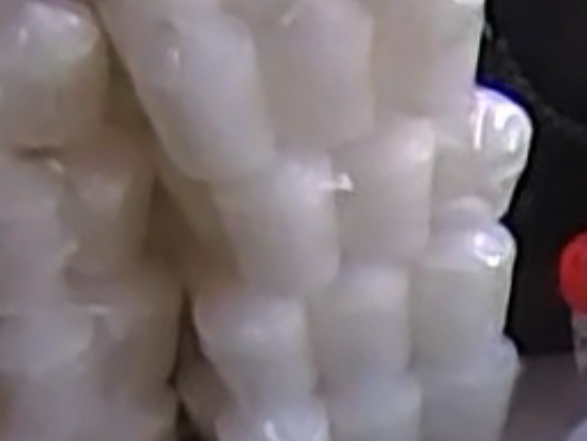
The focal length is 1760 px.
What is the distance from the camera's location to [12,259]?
23.58 inches

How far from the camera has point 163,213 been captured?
63.2 cm

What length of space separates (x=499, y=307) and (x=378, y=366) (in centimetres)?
5.2

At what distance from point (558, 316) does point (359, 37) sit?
0.510ft

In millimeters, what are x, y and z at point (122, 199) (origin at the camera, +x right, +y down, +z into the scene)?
(-59, -7, 624)

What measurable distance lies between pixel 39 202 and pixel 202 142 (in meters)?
0.065

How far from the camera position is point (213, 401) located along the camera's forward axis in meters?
0.647

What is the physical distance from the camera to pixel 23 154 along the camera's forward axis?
0.602 metres

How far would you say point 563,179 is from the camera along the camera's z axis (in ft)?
2.223

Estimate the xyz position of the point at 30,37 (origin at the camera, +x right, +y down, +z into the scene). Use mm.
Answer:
(-83, -58, 579)

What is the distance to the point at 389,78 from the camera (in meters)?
0.605

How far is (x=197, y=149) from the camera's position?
572mm

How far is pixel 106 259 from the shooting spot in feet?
2.068

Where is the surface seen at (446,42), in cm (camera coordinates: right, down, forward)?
(5.1, -5.9, 58.8)

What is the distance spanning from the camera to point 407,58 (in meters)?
0.599

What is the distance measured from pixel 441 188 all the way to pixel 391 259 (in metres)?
0.034
